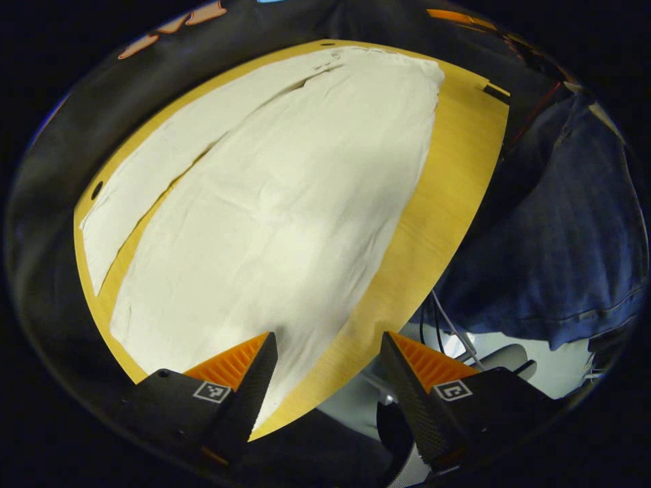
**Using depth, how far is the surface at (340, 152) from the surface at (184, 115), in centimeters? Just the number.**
29.4

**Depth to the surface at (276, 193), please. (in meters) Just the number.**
0.174

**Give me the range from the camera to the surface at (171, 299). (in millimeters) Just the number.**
156

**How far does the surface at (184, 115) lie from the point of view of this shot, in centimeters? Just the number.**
24.0

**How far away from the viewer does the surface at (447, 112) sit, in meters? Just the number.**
0.189

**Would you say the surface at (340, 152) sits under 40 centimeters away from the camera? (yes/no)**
yes

